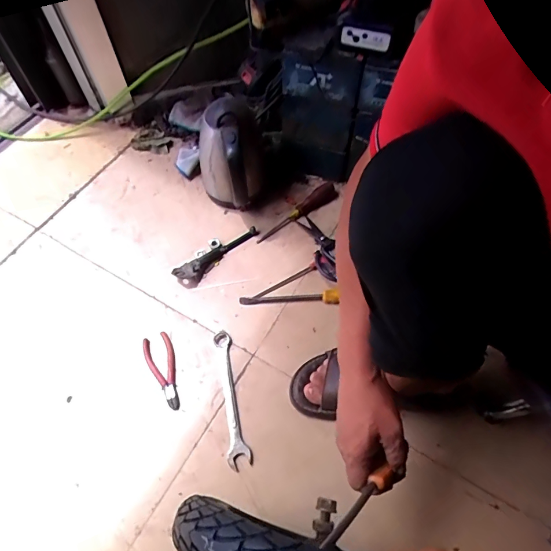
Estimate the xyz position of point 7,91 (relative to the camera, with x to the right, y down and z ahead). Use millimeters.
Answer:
(-836, -574, 1229)

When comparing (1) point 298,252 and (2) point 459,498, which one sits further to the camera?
(1) point 298,252

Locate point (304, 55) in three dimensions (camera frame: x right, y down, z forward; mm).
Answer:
(55, -414, 741)

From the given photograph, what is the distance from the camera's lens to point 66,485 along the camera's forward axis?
25.45 inches

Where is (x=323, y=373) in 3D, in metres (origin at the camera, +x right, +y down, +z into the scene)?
(0.084, 0.171, 0.691)

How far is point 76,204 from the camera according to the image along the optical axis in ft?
3.072

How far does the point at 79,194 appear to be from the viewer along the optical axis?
0.948 metres

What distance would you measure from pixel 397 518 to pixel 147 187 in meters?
0.878

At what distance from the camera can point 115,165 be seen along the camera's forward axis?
103.4 centimetres

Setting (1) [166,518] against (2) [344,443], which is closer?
(2) [344,443]

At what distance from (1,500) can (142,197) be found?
67.2cm

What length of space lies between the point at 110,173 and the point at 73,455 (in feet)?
2.218

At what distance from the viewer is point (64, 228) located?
89.6 cm

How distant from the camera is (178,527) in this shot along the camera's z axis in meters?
0.395

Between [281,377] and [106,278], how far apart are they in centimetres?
43.0

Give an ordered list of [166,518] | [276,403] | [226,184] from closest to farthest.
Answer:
[166,518] < [276,403] < [226,184]

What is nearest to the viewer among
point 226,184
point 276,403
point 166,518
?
point 166,518

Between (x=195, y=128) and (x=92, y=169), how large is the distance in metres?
0.292

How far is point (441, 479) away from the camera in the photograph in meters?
0.664

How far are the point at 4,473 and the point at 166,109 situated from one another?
892 mm

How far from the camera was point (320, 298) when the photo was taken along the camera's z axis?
800 mm

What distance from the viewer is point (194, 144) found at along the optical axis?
1046mm
